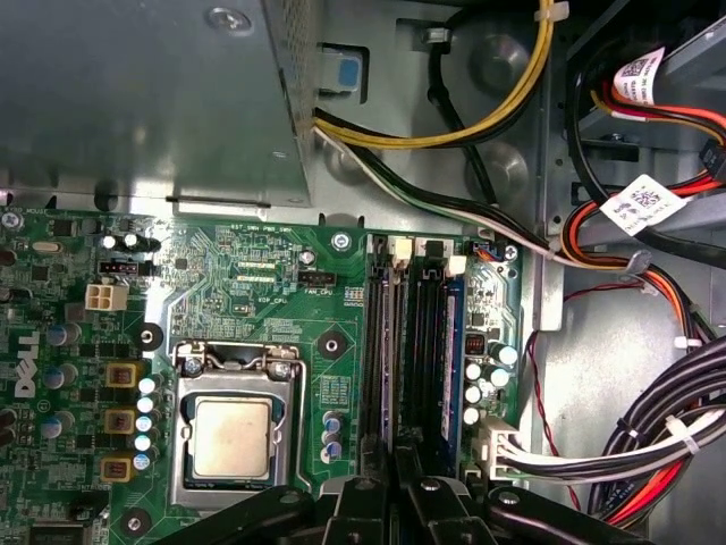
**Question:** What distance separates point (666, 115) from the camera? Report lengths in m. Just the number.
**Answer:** 0.134

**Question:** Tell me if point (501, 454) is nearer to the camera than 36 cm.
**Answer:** yes

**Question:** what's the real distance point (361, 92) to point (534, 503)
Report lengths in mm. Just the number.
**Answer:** 174

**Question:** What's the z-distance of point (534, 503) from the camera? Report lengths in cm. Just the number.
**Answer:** 9.8

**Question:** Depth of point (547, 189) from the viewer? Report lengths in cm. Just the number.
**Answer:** 20.2

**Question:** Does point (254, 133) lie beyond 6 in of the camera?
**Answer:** no

